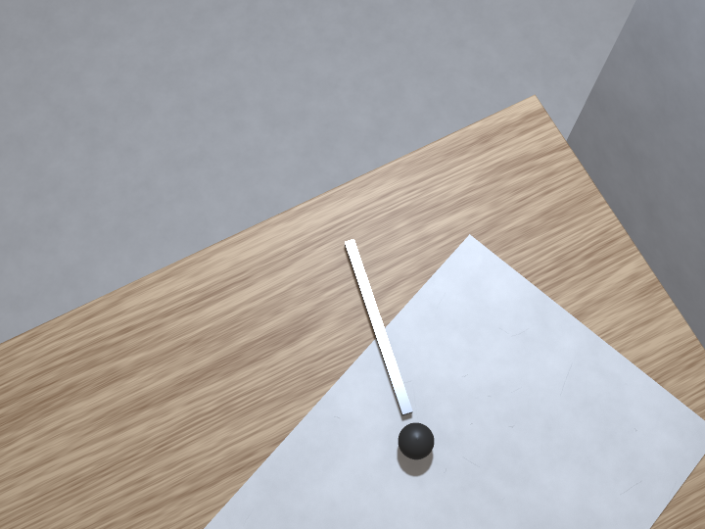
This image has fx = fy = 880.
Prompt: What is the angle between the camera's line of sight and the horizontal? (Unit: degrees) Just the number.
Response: 70

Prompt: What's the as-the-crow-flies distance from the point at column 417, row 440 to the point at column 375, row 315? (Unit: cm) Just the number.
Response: 16.8

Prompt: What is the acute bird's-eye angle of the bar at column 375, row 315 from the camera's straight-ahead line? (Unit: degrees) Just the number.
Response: 18

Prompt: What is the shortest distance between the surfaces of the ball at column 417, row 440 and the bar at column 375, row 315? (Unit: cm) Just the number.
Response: 1.6

